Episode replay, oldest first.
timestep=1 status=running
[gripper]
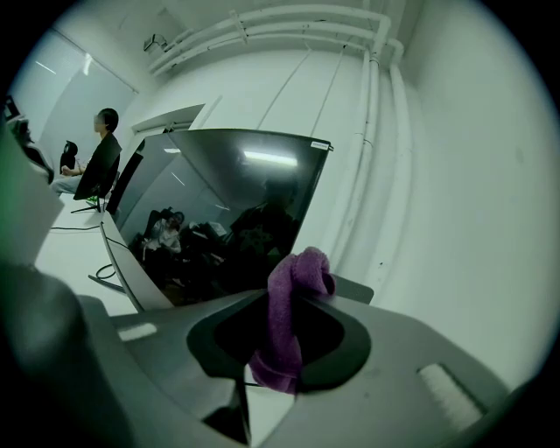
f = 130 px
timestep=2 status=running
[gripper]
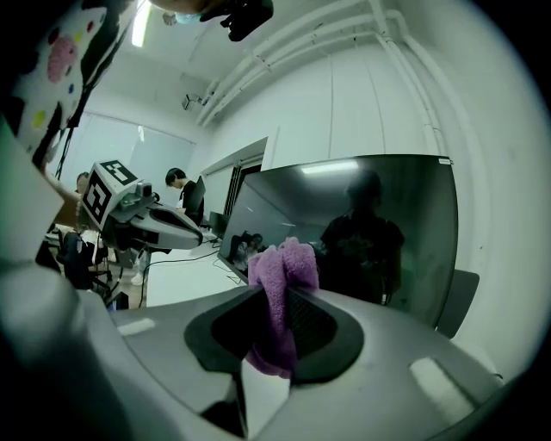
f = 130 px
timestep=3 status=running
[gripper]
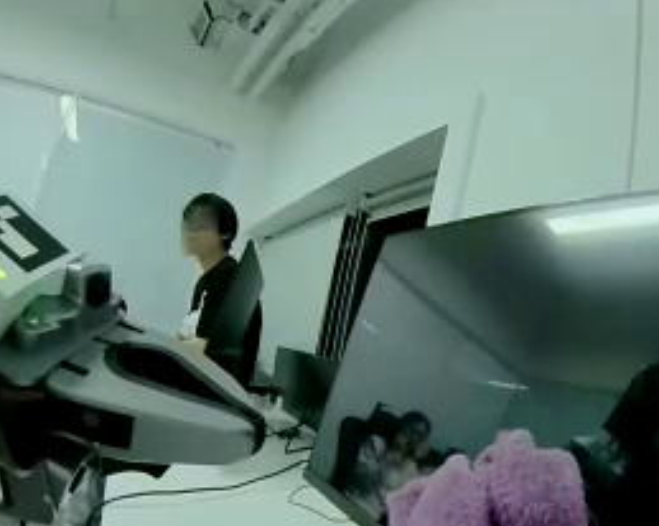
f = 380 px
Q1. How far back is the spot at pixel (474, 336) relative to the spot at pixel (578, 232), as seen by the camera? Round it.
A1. approx. 5 centimetres

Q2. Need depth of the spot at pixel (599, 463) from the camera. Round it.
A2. approx. 18 centimetres

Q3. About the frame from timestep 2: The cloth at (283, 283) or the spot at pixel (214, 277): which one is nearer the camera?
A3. the cloth at (283, 283)

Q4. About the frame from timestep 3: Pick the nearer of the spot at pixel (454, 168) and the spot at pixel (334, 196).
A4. the spot at pixel (454, 168)

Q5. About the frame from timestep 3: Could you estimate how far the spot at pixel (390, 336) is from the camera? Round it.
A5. approx. 46 centimetres

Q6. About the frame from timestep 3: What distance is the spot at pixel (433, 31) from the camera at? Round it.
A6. approx. 161 centimetres

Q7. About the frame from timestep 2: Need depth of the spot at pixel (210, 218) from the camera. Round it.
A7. approx. 152 centimetres

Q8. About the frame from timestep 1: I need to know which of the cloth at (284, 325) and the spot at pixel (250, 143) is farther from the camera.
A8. the spot at pixel (250, 143)

